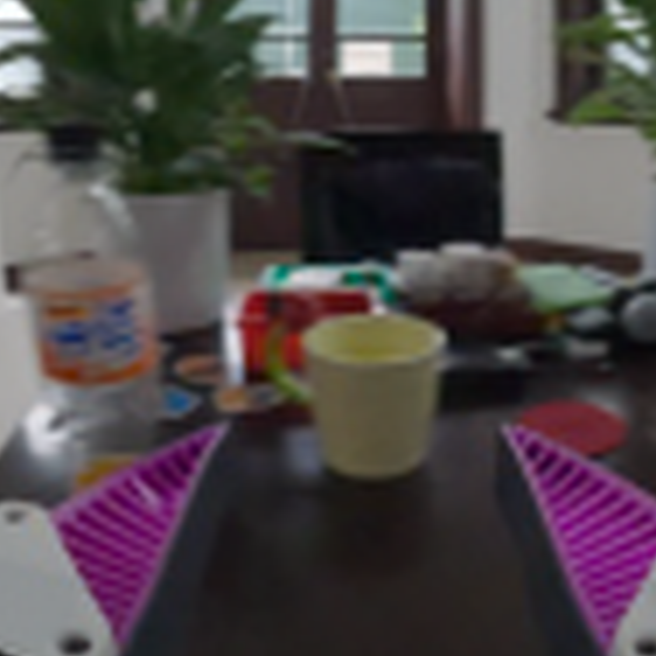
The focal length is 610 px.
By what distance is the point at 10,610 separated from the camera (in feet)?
0.236

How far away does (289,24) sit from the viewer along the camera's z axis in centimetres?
332.4

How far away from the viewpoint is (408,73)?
11.170 ft

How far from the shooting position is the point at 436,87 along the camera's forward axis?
342.9cm

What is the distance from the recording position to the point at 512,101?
3176 mm

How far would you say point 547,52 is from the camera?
305.5 centimetres

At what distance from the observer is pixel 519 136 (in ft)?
10.632

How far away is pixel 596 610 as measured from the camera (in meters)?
0.082

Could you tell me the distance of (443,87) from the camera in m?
3.421
